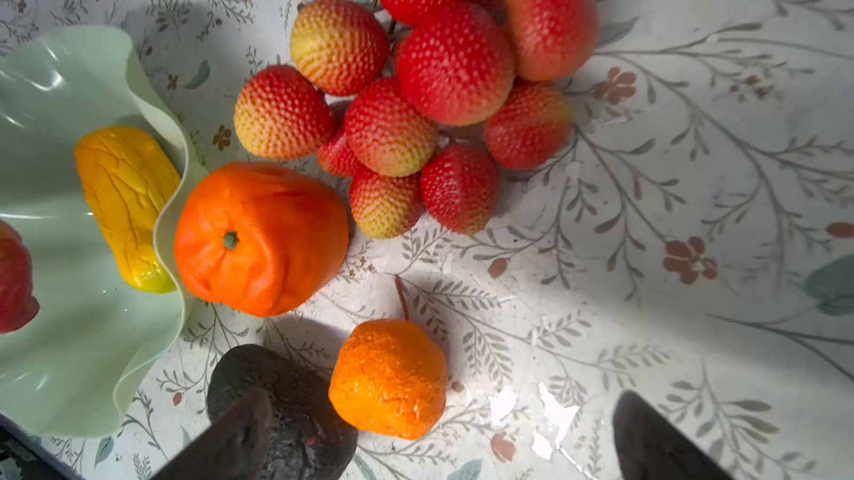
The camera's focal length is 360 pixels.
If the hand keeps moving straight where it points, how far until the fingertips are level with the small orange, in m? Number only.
0.040
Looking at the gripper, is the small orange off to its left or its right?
left
